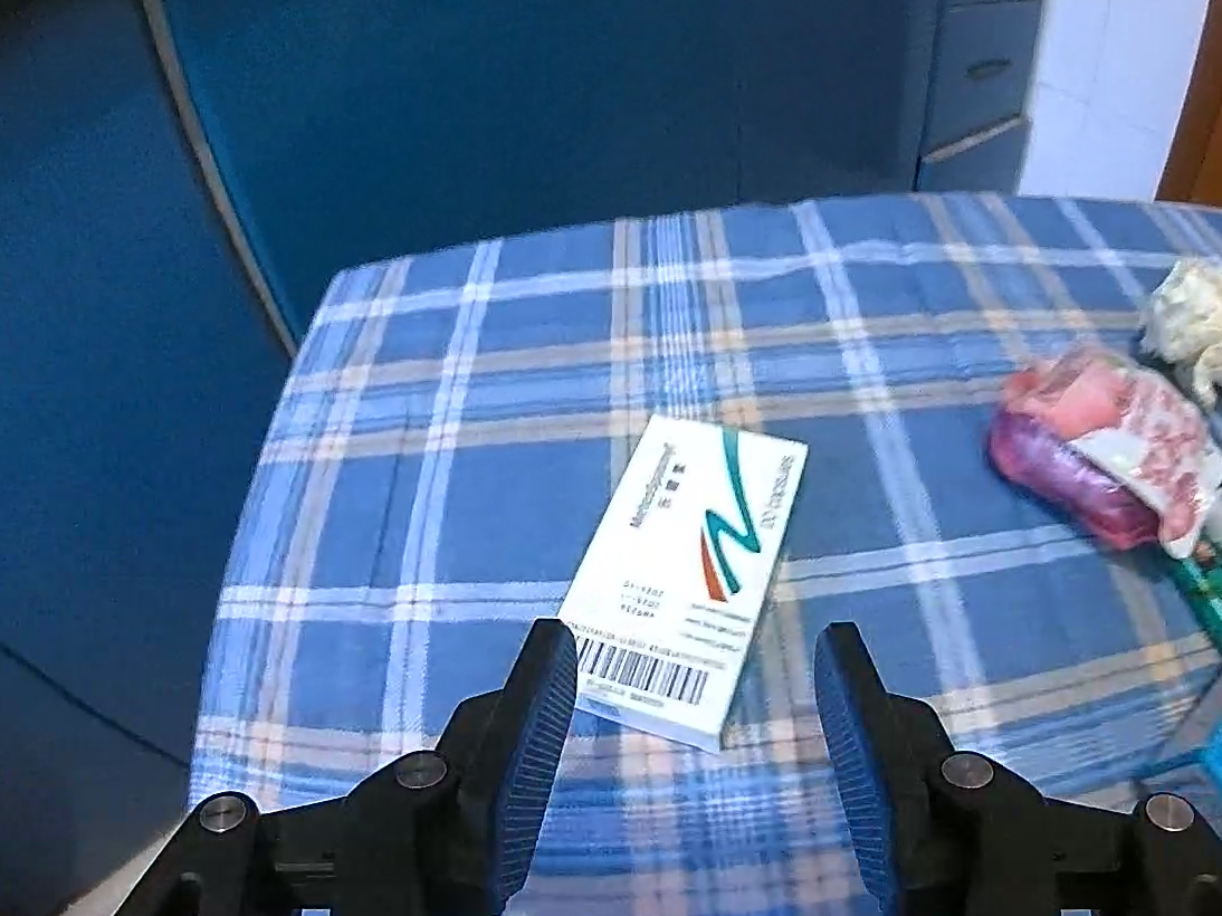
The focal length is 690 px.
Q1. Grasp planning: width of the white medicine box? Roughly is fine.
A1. 2 inches.

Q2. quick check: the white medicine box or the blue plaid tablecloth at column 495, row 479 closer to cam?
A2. The white medicine box.

